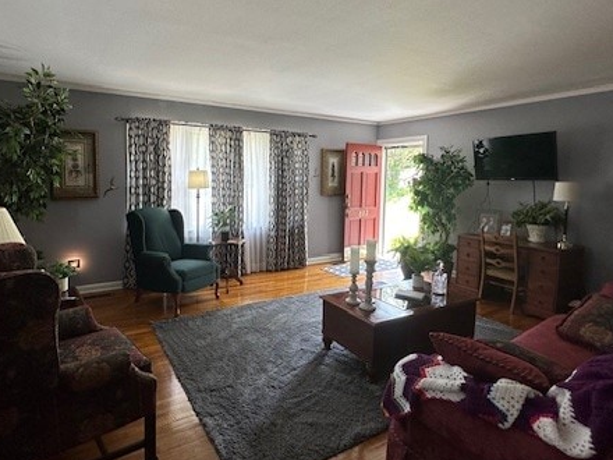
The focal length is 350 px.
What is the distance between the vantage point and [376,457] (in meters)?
2.02

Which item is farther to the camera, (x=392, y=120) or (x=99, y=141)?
(x=392, y=120)

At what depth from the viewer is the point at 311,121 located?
541cm

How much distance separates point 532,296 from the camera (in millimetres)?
4011

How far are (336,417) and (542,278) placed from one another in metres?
2.83

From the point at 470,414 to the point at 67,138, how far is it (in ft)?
14.0

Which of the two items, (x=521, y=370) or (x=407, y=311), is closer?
(x=521, y=370)

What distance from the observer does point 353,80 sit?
3.45 m

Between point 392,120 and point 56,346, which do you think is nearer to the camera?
point 56,346

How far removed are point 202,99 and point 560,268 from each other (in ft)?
14.2

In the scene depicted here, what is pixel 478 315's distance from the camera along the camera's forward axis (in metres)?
4.07

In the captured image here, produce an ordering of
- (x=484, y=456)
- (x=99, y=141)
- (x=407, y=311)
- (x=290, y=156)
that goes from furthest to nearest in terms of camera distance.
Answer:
(x=290, y=156) > (x=99, y=141) > (x=407, y=311) > (x=484, y=456)

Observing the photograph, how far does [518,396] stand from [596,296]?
76.2 inches

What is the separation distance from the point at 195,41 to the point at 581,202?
412 centimetres

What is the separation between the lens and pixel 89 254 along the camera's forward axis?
13.0 ft

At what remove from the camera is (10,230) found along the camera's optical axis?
6.91 feet

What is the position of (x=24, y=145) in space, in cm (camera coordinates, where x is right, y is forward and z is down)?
(-232, 264, -69)

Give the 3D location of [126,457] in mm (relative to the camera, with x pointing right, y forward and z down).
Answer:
(-947, 1862, 1169)

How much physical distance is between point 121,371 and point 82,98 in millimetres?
3419

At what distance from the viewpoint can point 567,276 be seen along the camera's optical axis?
12.8 ft

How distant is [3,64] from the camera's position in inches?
114

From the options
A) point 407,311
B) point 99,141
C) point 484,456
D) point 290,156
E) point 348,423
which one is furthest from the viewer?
point 290,156

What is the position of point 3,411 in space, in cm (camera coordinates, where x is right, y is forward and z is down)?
(-119, 134, 71)
